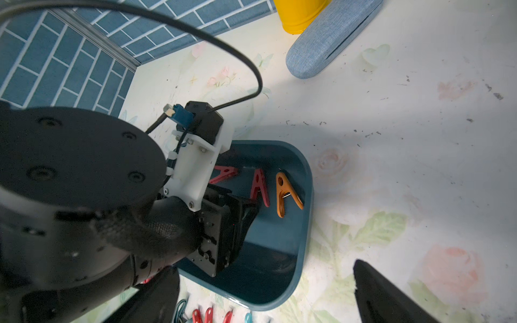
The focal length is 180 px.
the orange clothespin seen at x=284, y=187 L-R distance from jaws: 0.031m to the right.
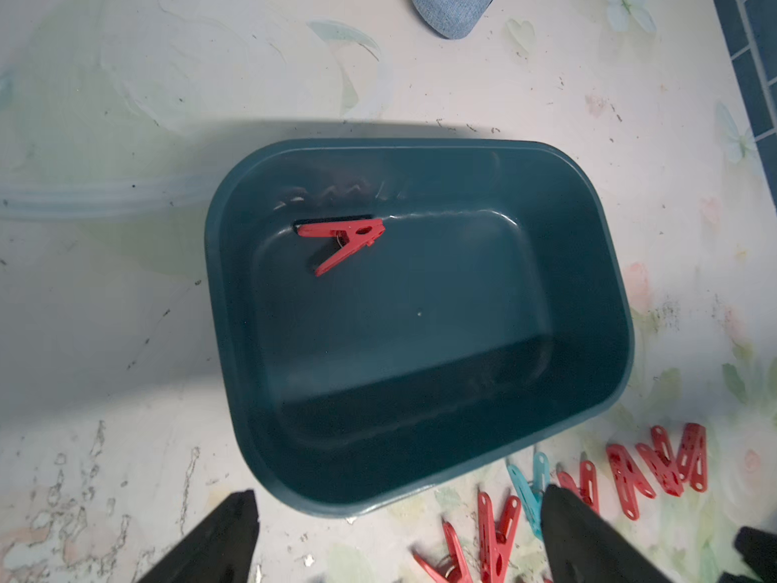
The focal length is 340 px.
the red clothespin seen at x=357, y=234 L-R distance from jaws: 0.027m to the left.
